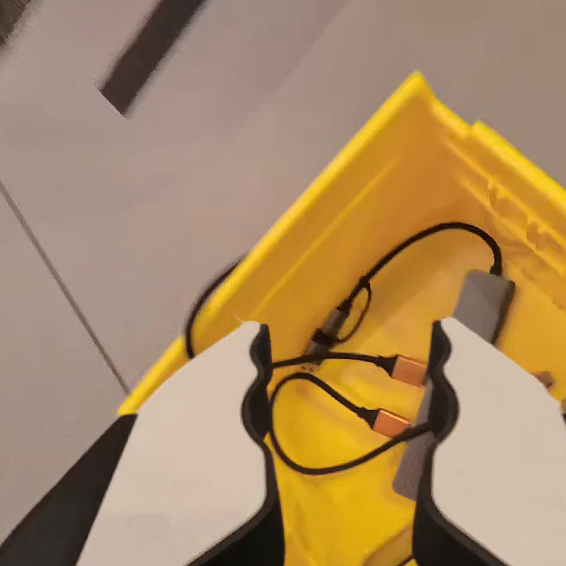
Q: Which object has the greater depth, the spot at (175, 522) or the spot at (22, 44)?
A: That's the spot at (22, 44).
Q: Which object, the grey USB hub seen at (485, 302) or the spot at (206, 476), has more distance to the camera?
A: I think the grey USB hub seen at (485, 302).
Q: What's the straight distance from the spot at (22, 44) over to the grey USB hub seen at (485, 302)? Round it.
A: Straight line: 20 inches.
